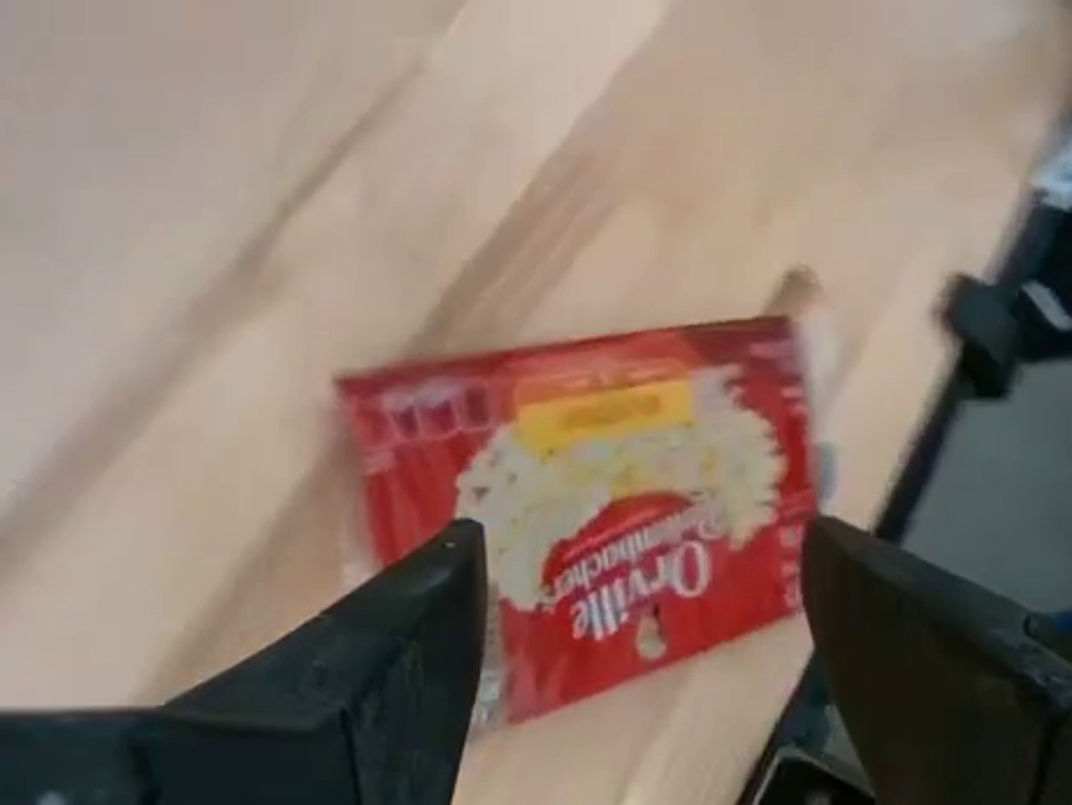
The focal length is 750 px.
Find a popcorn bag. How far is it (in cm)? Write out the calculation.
Pixel: (611, 444)
Edges: (565, 345), (627, 678)
Size in the image = sqrt((627 - 565)**2 + (678 - 345)**2) = 339 px
Actual size ~ 10.1 cm
Distance = focal length * actual size / size in the image = 750 * 10.1 / 339 = 22.3 cm
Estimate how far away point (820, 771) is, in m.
0.242
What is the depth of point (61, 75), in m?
0.175
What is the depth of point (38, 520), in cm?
16.9
